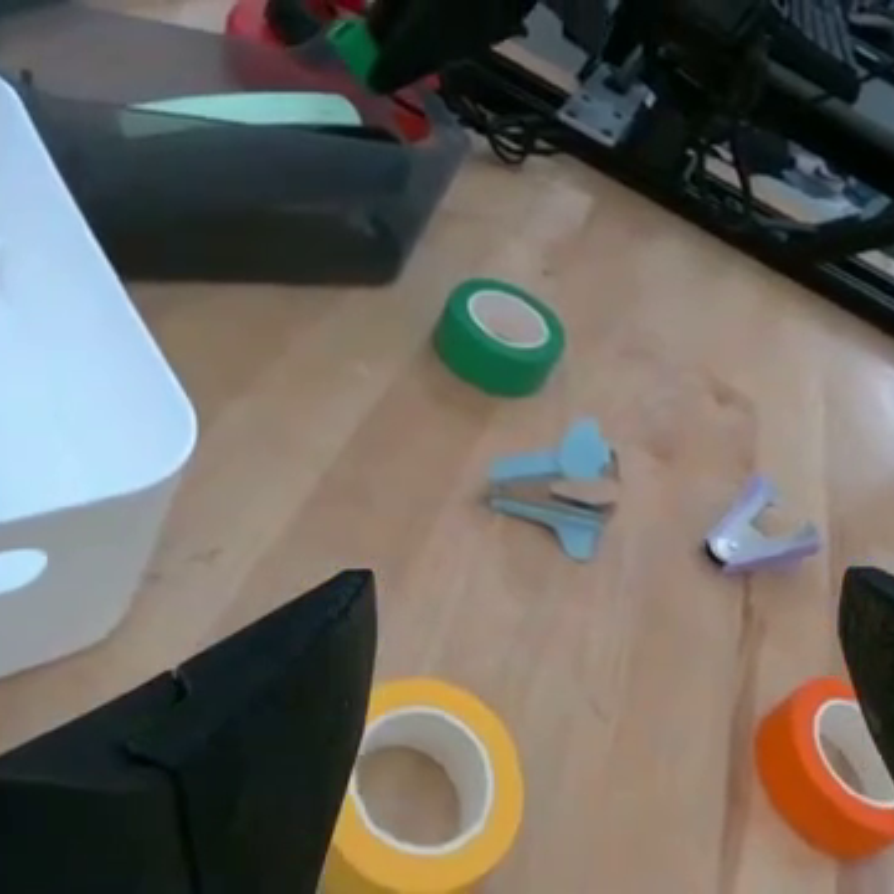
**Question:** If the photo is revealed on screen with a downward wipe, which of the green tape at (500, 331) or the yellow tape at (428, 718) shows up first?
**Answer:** the green tape

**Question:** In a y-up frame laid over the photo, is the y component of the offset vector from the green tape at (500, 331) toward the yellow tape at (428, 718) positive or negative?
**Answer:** negative

